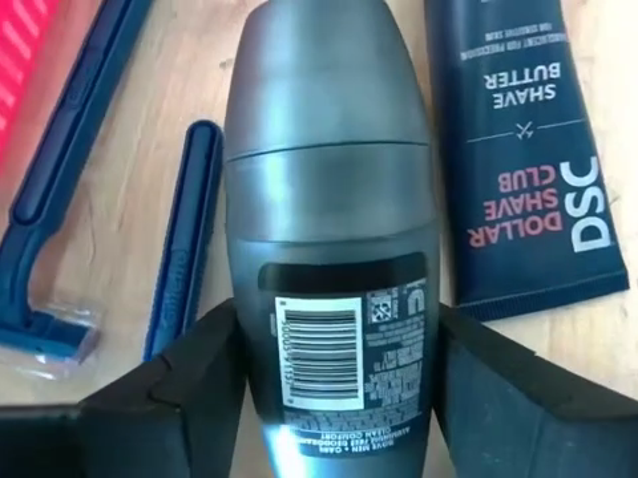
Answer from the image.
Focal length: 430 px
Would pushing the dark shave-butter tube toward the grey roll-on bottle near column 332, row 211 send it rightward in this image?
a) no
b) yes
a
Seen from the camera, does reaching the grey roll-on bottle near column 332, row 211 from its left put the hand between the dark shave-butter tube and the grey roll-on bottle near column 332, row 211?
a) no
b) yes
a
